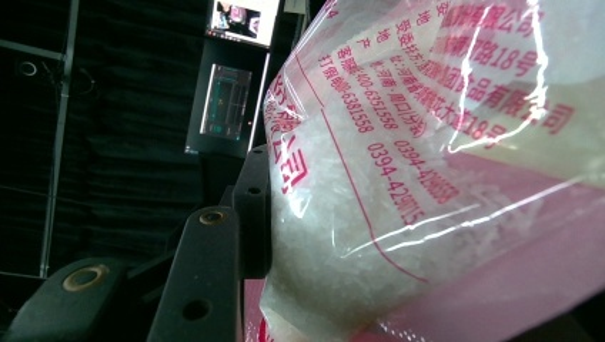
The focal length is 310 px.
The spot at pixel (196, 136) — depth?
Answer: 1.50 m
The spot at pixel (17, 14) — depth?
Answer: 1.50 m
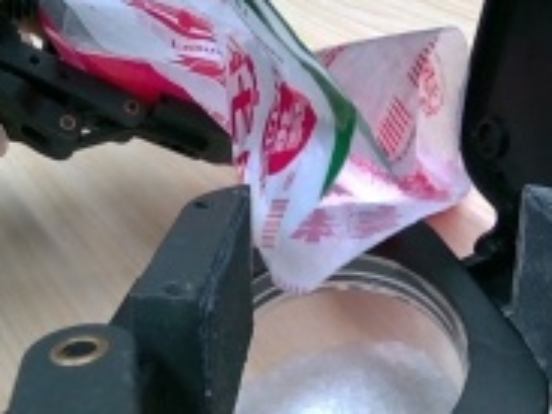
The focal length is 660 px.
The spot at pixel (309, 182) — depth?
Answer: 0.14 m
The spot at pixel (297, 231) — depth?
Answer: 0.15 m
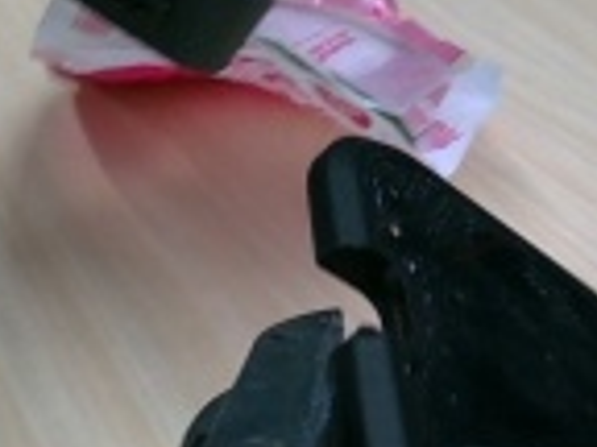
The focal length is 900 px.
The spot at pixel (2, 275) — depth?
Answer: 0.29 m
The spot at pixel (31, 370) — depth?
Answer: 0.26 m
